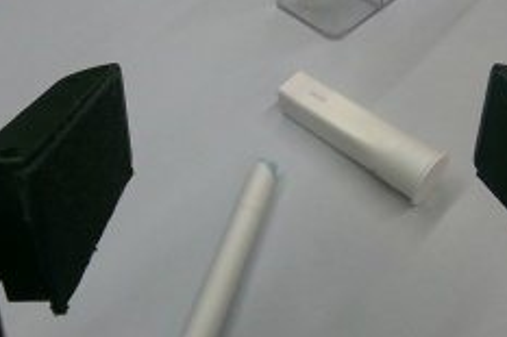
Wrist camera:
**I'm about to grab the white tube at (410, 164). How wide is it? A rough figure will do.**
23mm.

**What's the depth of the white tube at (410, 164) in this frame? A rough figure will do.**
210mm.

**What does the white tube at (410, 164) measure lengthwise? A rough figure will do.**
90mm.

